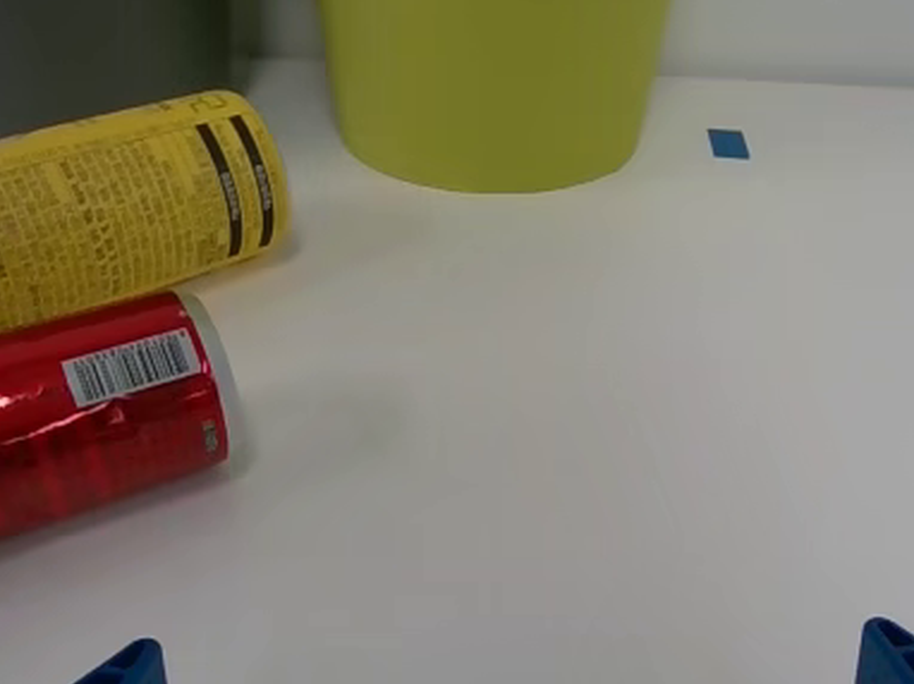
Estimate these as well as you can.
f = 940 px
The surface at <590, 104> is 4.0 centimetres above the table.
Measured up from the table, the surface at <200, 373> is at 4.2 centimetres.
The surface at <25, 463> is 3.3 centimetres above the table.
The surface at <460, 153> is 1.9 centimetres above the table.
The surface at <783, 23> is 3.4 centimetres above the table.
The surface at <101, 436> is 3.4 centimetres above the table.
